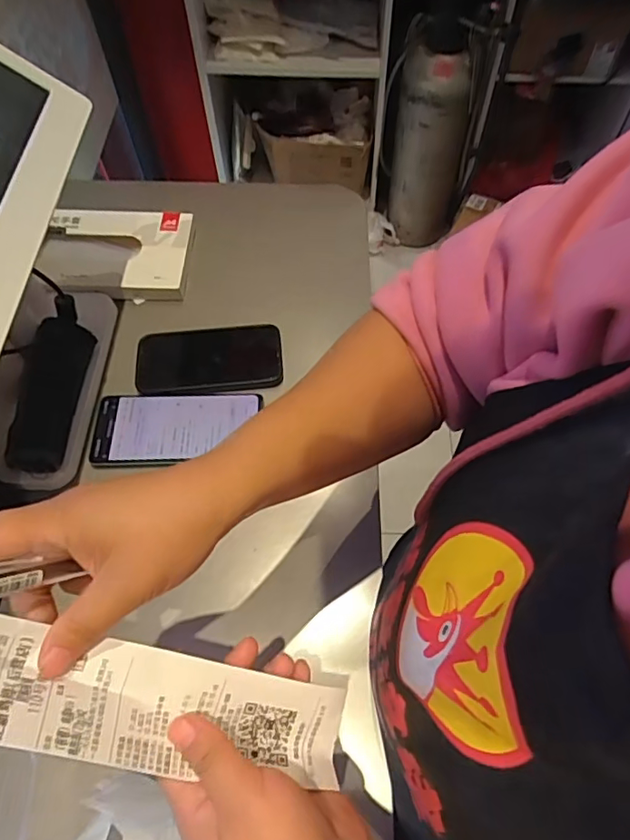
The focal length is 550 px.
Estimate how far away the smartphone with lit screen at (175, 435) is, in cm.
53.7
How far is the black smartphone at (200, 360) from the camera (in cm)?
58.0
